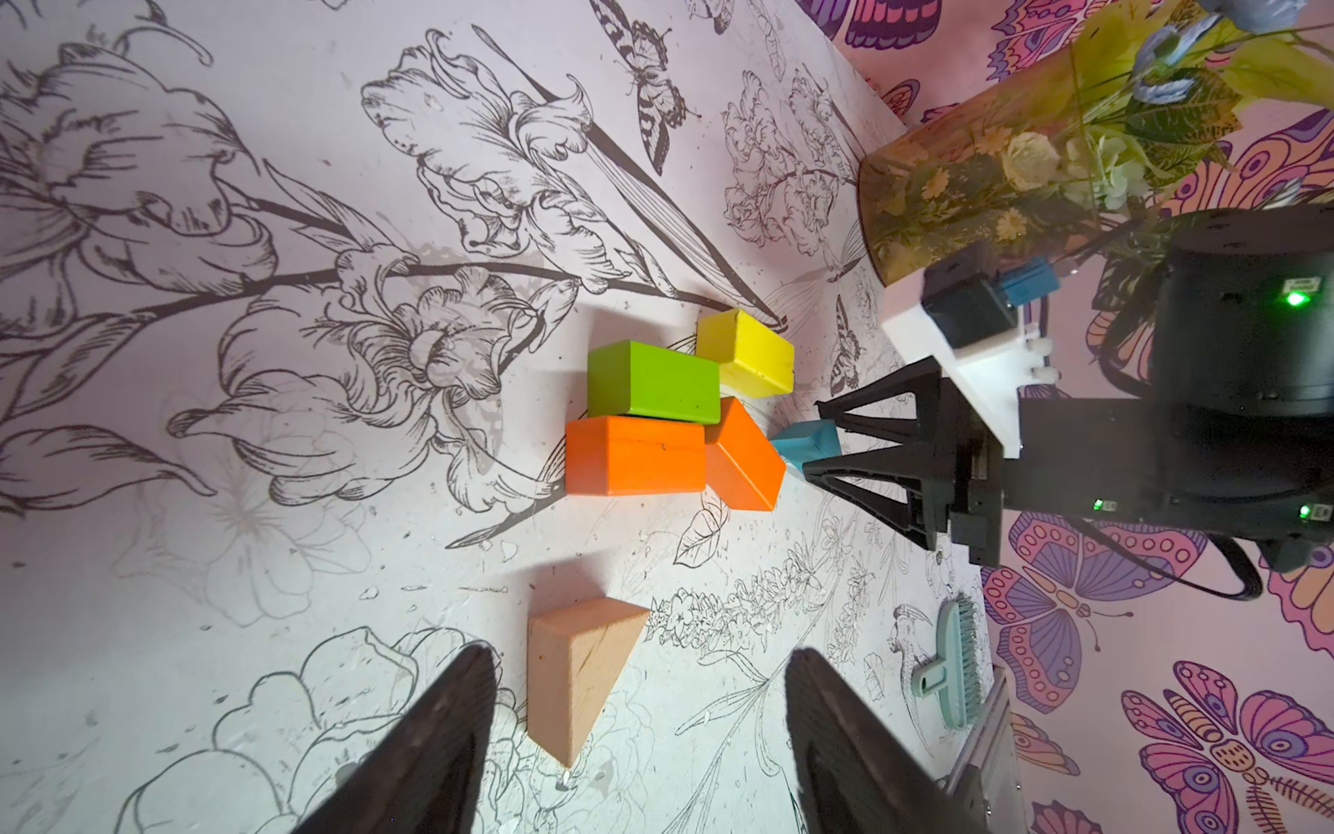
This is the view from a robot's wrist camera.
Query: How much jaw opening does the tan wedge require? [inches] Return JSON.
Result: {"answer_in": 1.4}
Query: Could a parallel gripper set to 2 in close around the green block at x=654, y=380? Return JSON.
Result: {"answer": true}
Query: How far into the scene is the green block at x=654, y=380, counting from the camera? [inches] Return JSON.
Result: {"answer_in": 8.1}
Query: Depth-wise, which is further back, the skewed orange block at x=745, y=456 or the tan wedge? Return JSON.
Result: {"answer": "skewed orange block"}
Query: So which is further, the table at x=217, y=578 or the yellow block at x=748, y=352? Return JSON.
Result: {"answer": "yellow block"}
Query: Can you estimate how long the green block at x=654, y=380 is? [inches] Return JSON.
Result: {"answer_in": 2.5}
